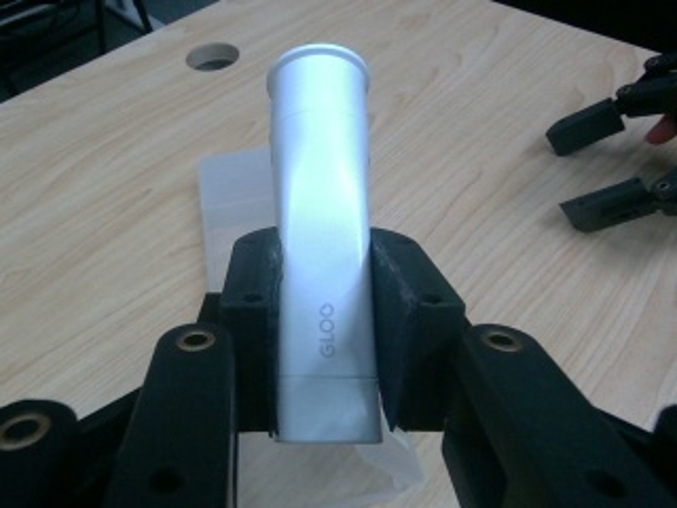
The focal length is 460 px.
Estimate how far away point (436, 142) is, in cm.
32.6
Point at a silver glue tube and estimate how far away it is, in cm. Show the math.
Pixel: (322, 212)
Endpoints: (283, 245), (369, 243)
Size in pixels = sqrt((369 - 283)^2 + (245 - 243)^2) = 86 px
True size: about 1.9 cm
Depth = focal length * true size / size in pixels = 460 * 1.9 / 86 = 10.2 cm
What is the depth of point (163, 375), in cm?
6.4
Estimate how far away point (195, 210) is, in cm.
29.9
